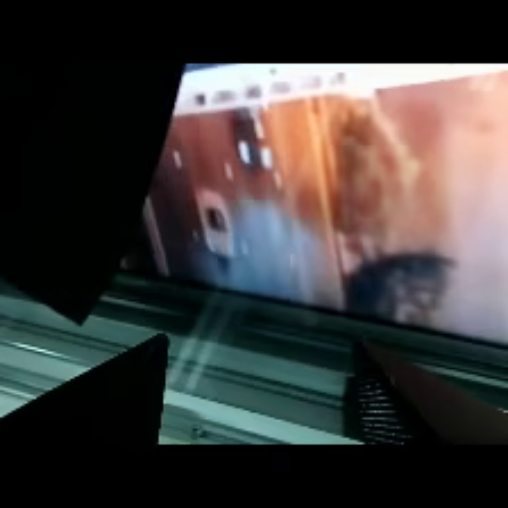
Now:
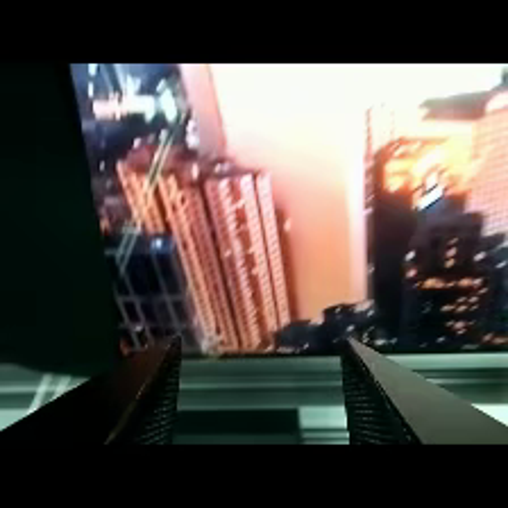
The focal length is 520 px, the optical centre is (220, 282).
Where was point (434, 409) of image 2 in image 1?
on the gripper
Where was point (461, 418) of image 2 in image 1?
on the gripper
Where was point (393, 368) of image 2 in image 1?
on the gripper
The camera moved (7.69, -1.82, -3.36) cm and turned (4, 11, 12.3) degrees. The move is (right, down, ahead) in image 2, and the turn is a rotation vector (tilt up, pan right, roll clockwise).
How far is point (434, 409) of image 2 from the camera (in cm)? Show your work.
Same point in image 1: it moves with the camera, so can't triangulate
Depth by eye: about 11.9 cm
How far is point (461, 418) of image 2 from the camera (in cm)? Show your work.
Same point in image 1: it moves with the camera, so can't triangulate
Depth by eye: about 11.4 cm
